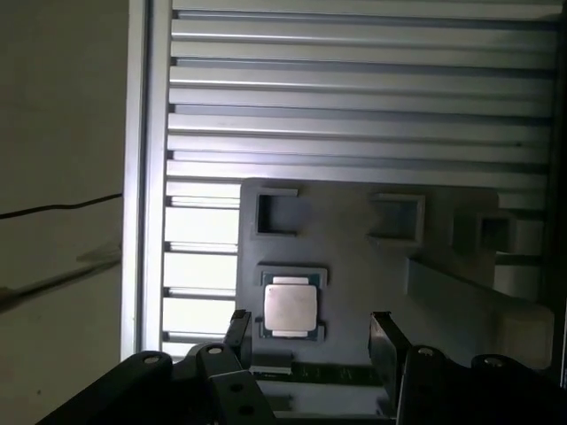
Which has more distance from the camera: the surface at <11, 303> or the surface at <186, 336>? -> the surface at <11, 303>
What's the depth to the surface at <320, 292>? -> 29.6 cm
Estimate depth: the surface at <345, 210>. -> 29.4 cm
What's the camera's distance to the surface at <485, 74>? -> 29.3 cm
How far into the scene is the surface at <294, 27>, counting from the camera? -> 29.5 cm
